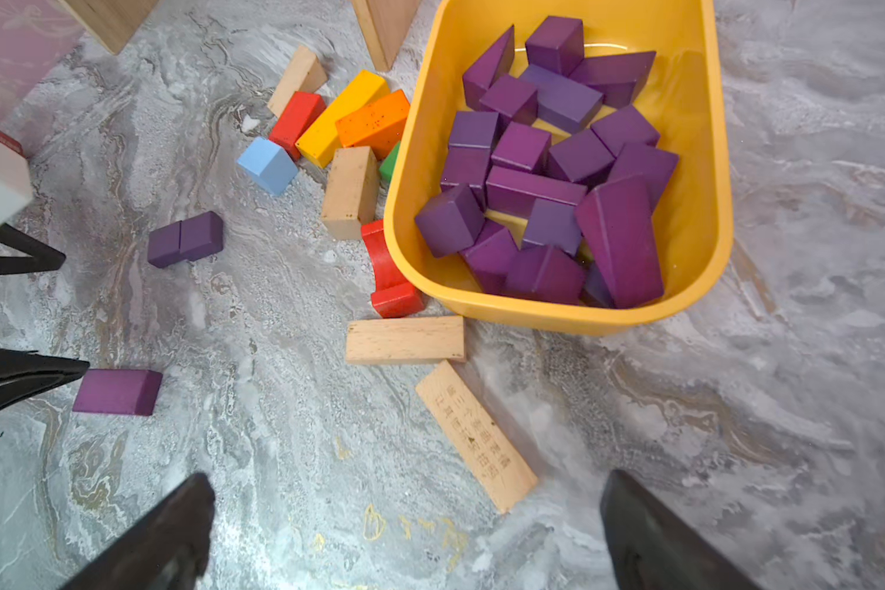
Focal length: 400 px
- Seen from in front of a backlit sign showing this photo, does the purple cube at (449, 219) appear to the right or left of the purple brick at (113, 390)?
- right
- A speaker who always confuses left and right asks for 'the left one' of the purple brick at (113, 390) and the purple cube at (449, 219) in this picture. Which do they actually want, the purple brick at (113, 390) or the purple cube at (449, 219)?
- the purple cube
